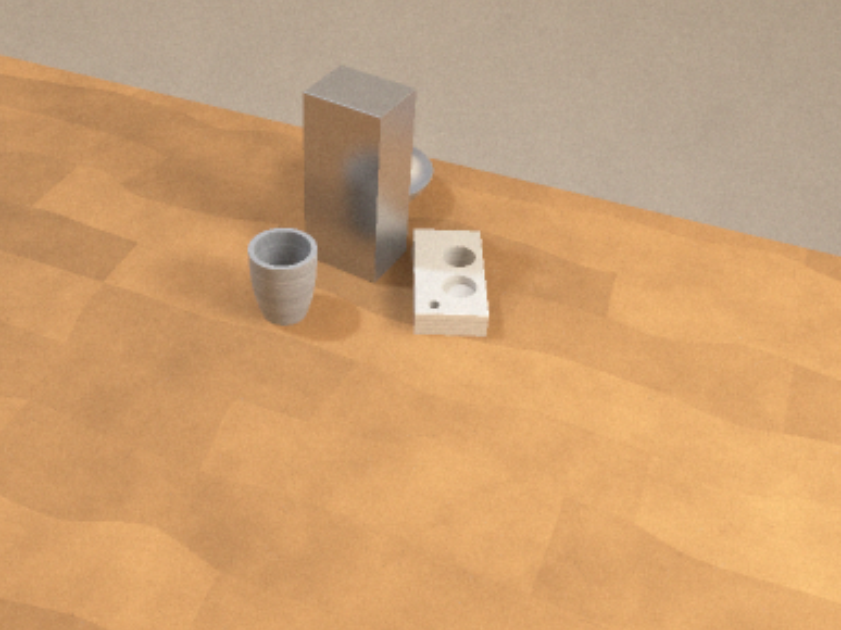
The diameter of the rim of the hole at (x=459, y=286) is 2.5 cm.
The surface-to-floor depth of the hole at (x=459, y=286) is 0.8 cm.
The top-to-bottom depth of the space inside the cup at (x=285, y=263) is 5.1 cm.
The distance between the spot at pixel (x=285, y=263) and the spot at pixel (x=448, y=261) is 12.4 cm.
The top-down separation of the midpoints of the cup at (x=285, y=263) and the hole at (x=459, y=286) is 12.2 cm.
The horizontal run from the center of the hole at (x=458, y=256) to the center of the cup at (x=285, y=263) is 13.0 cm.
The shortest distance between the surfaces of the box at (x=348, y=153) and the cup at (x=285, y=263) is 3.6 cm.
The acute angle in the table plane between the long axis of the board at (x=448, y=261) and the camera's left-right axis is 89 degrees.
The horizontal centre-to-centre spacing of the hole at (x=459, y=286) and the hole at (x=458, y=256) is 3.4 cm.
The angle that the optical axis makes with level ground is 41 degrees.
